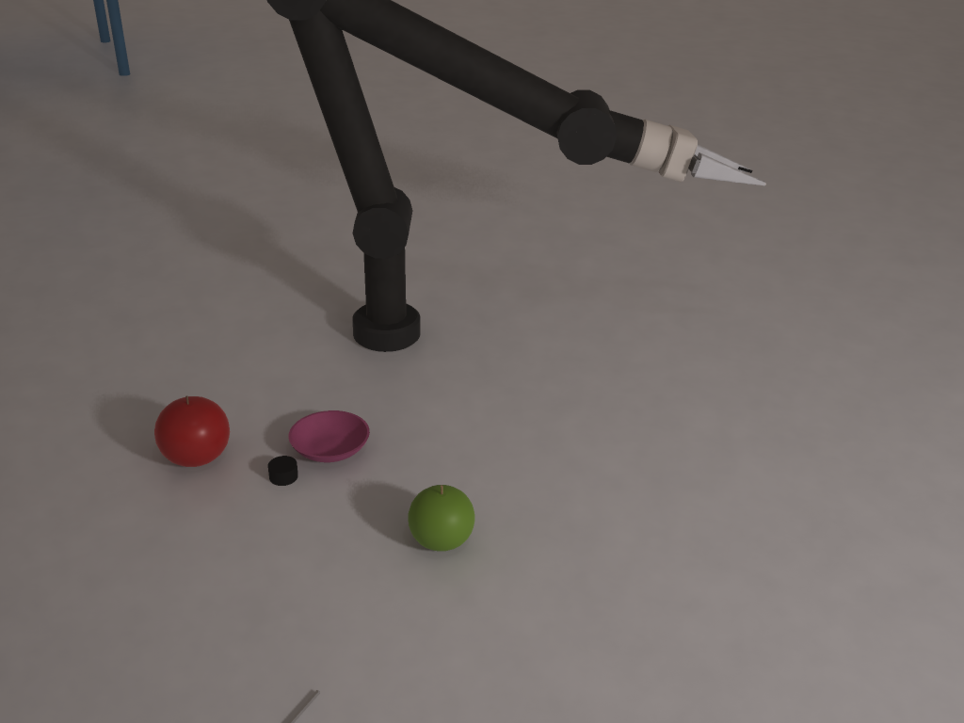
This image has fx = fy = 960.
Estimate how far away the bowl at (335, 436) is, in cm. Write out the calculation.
True size ~ 9.5 cm
Endpoints: (288, 436), (368, 436)
Size in pixels = 368 - 288 = 80 px
Distance from the camera = focal length * true size / size in pixels = 960 * 9.5 / 80 = 114.0 cm
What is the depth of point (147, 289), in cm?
150.3
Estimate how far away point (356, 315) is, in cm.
137.5
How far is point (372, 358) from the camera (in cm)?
134.5
